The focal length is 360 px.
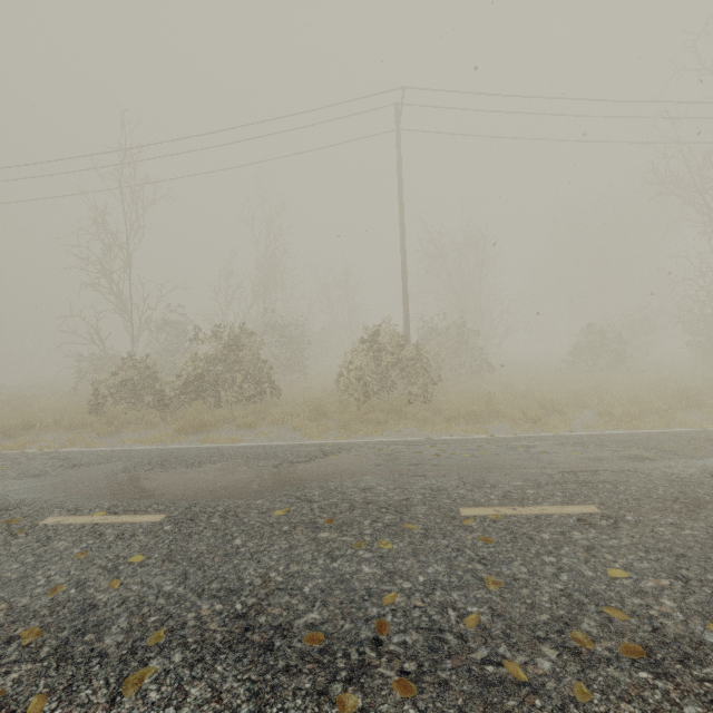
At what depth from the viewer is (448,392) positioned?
13328mm

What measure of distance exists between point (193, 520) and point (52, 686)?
6.44 ft

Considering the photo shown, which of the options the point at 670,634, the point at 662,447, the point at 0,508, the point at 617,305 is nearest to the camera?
the point at 670,634

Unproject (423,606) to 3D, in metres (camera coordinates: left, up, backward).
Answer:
(-0.50, -1.86, -2.65)

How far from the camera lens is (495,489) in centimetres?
461

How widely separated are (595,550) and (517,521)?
0.72 m

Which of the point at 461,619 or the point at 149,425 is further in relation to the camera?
the point at 149,425

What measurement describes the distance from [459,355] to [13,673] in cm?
1809

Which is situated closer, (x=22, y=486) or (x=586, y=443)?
(x=22, y=486)

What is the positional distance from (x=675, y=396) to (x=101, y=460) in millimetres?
15362

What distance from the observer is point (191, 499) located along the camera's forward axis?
475 cm

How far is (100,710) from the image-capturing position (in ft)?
6.63

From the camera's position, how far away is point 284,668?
2.21 meters

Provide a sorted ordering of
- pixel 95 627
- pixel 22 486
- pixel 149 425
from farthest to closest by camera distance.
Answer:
1. pixel 149 425
2. pixel 22 486
3. pixel 95 627

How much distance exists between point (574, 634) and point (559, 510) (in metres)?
1.83

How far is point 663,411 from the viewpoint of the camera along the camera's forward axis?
916cm

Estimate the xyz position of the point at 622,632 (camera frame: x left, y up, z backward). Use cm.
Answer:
(-175, -182, -235)

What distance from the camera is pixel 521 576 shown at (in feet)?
9.59

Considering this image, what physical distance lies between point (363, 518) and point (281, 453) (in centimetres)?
321

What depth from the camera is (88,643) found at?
97.4 inches
